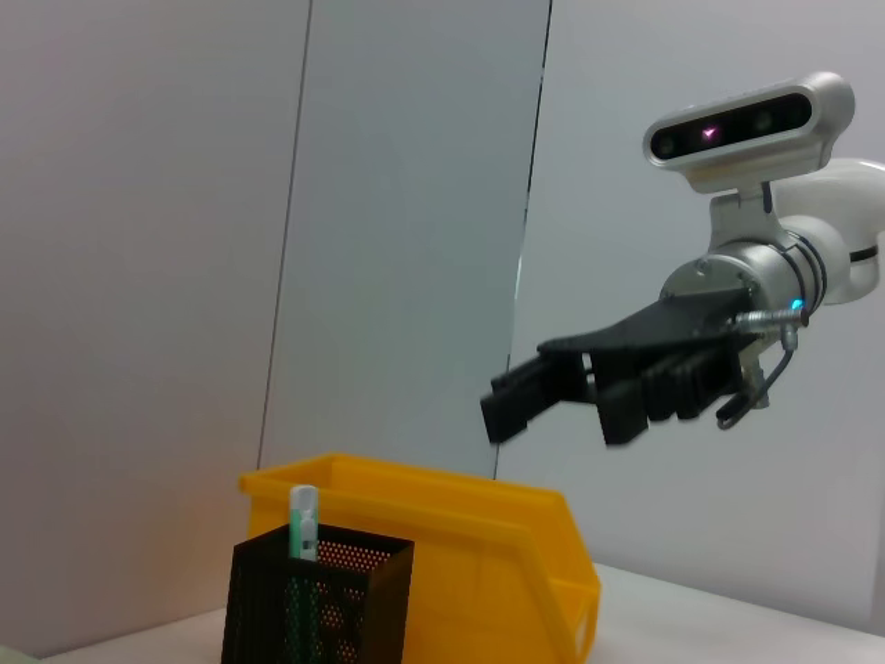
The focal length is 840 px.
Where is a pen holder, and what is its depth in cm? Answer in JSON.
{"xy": [336, 609], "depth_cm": 39.7}
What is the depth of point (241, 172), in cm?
61.5
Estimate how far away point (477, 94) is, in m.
0.882
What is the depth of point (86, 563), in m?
0.540
